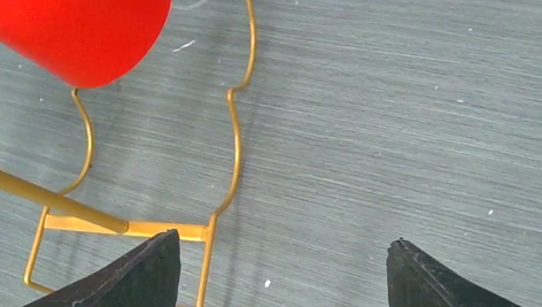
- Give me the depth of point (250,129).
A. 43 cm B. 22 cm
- A.
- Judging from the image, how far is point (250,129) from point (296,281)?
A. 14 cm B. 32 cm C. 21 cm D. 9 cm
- A.
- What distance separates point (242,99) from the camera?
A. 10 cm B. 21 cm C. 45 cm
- C.
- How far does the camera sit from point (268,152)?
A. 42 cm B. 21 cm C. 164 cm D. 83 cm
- A.
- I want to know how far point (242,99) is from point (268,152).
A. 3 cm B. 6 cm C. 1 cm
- B.
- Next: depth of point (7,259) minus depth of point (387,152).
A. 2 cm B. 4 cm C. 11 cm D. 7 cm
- D.
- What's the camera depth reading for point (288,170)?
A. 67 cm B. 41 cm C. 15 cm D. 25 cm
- B.
